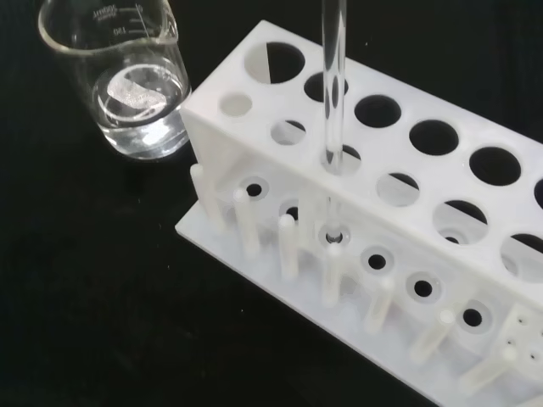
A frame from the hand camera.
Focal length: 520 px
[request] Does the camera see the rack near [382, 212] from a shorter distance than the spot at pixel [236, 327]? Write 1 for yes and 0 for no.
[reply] 1
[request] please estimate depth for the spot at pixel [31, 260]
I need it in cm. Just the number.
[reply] 31.4
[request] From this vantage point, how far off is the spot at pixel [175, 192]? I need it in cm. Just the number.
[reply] 33.0
